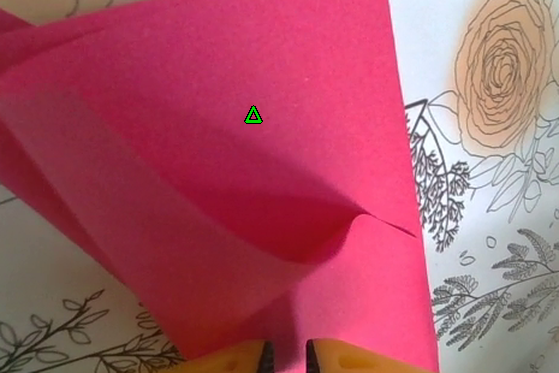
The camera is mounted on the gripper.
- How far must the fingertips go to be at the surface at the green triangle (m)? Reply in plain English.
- Distance from the fingertips to the surface at the green triangle: 0.049 metres.
